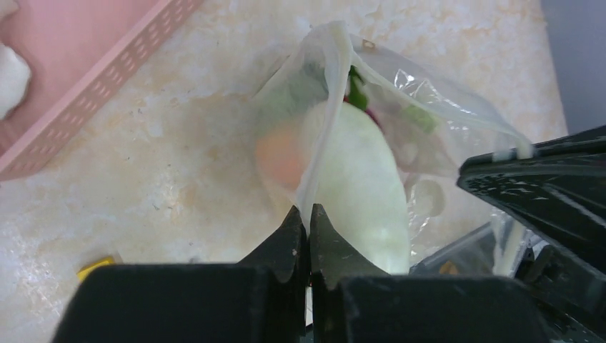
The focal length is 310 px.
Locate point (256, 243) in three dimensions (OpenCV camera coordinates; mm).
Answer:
(-52, 73, 315)

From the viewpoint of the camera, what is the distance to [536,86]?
0.457m

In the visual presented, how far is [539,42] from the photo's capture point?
458mm

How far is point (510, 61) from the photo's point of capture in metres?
0.438

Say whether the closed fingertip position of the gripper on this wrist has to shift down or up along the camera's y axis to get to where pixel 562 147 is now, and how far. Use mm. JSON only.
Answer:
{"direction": "up", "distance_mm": 30}

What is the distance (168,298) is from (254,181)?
284mm

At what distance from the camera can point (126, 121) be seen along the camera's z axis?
0.893 ft

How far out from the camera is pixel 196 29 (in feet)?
0.955

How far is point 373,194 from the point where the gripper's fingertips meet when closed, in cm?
4.3

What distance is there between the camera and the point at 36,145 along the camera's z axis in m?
0.200

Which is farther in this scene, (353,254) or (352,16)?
(352,16)

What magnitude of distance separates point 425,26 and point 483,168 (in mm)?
300

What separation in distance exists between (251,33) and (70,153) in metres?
0.196

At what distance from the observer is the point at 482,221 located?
423 millimetres

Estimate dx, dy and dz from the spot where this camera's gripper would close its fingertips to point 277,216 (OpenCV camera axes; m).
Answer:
(-0.032, 0.027, 0.172)

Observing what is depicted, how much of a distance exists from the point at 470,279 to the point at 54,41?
336 millimetres

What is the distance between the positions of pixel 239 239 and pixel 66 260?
0.145m

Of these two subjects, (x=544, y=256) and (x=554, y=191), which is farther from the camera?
(x=544, y=256)

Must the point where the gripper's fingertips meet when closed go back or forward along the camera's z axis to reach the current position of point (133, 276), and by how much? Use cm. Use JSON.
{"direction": "back", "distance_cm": 11.6}

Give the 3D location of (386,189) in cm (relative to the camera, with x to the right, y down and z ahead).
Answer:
(4.5, 1.0, 17.5)

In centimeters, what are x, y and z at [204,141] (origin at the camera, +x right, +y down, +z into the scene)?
(-10.0, -2.8, 29.5)

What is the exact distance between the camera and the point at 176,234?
0.288m

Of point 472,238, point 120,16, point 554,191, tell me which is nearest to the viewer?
point 554,191

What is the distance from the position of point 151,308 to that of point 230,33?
0.315m

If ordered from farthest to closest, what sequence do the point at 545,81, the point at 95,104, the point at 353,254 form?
the point at 545,81 → the point at 95,104 → the point at 353,254

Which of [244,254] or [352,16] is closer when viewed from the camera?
[244,254]

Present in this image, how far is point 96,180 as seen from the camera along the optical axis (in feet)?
0.869
